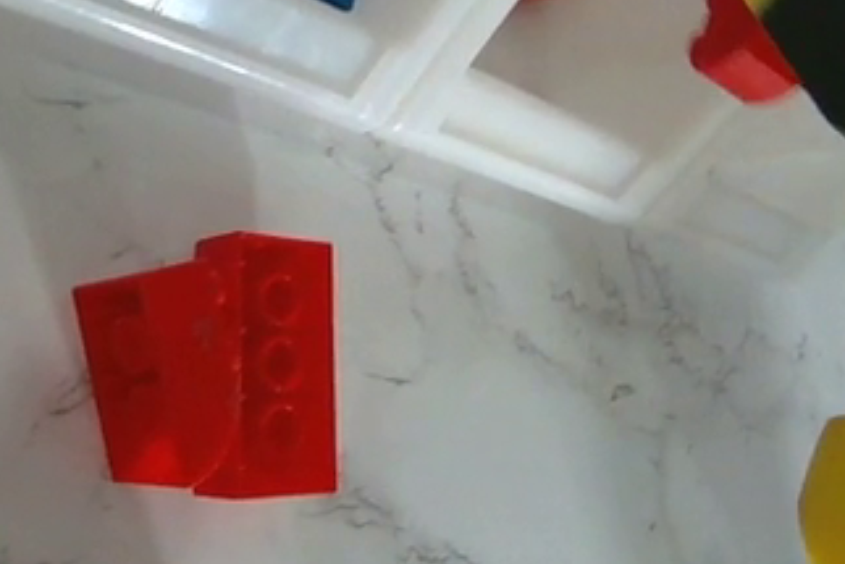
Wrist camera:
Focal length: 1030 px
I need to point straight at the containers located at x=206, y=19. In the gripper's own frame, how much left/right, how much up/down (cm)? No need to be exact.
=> 2 centimetres left, then 2 centimetres down
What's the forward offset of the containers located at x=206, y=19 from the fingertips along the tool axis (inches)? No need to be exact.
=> Approximately 6 inches
